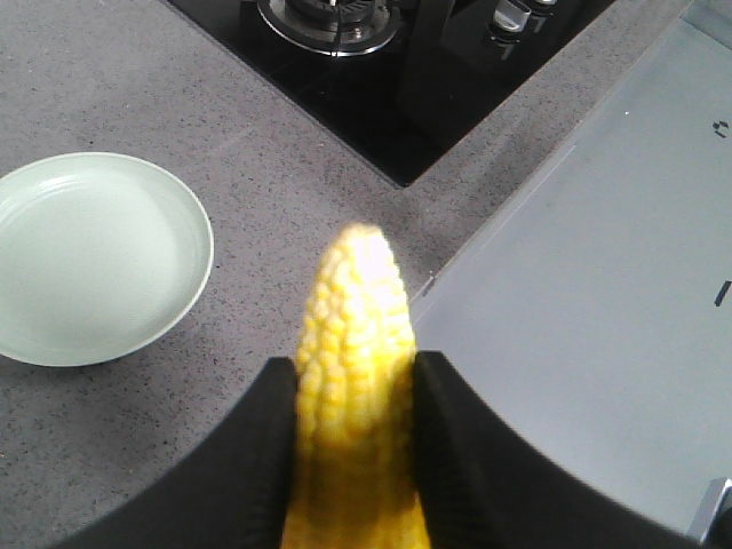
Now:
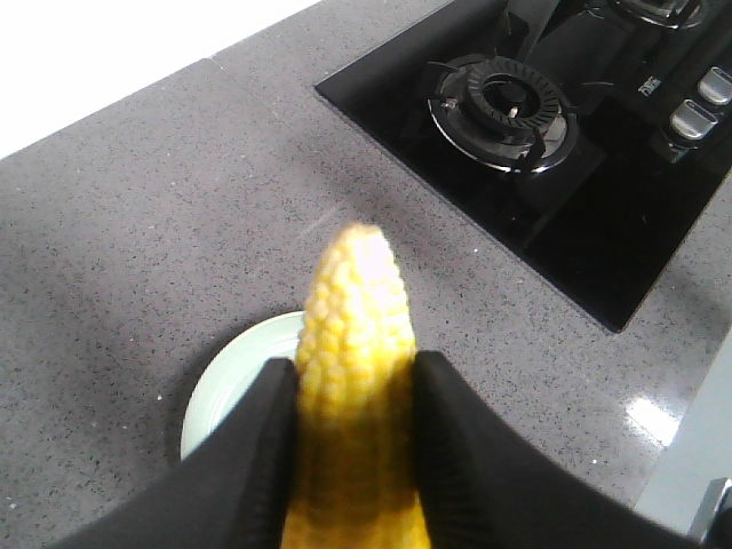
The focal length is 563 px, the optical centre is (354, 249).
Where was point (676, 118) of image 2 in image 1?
[497, 10]
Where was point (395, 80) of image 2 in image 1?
out of view
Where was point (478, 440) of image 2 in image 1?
on the gripper
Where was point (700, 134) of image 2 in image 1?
[518, 26]
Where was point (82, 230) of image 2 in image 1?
out of view
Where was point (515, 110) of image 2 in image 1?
out of view
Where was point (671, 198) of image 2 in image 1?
[484, 81]
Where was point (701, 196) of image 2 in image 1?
[514, 80]
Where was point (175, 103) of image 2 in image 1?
out of view
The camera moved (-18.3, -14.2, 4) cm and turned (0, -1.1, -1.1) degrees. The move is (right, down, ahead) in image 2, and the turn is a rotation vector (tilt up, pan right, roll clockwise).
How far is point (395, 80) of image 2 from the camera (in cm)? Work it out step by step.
Same point in image 1: out of view, so can't triangulate
Depth by eye ~ 67.2 cm
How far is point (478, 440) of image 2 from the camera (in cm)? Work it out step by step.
Same point in image 1: it moves with the camera, so can't triangulate
Depth by eye ~ 8.3 cm
